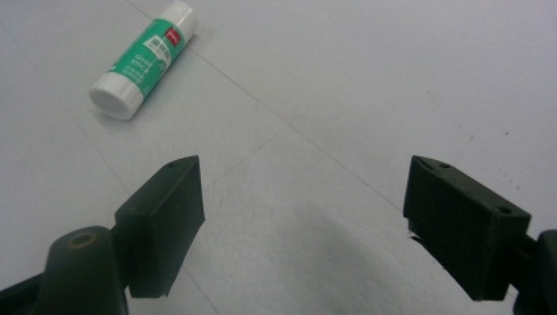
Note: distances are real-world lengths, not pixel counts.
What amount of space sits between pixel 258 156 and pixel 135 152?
0.071 meters

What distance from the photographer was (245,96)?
189 millimetres

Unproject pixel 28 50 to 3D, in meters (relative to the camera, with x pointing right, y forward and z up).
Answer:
(-0.189, 0.215, 0.081)

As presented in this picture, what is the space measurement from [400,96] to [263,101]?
0.091 meters

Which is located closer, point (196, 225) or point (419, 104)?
point (196, 225)

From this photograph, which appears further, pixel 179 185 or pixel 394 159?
pixel 394 159

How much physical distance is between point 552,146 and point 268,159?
0.549ft

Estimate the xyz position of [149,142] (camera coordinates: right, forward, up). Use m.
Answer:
(-0.076, 0.168, 0.009)

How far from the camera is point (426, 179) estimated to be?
8.6cm

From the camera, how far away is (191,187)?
0.089m

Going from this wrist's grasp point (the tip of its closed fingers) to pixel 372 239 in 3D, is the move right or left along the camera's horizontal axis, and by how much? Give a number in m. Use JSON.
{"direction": "right", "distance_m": 0.037}

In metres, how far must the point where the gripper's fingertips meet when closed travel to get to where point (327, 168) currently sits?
0.050

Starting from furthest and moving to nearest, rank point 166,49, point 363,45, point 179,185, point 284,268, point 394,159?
point 363,45, point 166,49, point 394,159, point 284,268, point 179,185

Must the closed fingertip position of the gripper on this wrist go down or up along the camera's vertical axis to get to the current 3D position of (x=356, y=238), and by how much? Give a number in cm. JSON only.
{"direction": "down", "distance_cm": 3.3}

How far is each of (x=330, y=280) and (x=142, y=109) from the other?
15.0 centimetres

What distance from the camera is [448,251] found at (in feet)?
0.256

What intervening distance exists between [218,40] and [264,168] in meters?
0.123

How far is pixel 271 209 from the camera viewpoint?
0.478ft

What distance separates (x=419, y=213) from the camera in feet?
0.294

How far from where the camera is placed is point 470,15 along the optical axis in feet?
0.800

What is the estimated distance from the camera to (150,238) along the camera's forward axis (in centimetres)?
6.5

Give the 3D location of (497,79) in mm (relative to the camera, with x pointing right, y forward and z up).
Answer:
(154, 199, 55)

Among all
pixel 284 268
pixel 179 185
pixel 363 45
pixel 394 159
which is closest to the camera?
pixel 179 185

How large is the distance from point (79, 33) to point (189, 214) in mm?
225

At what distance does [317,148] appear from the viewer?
0.166 m

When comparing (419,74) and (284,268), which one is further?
(419,74)

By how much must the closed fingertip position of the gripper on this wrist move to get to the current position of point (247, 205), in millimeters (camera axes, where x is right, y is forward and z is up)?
(-24, 34, -18)
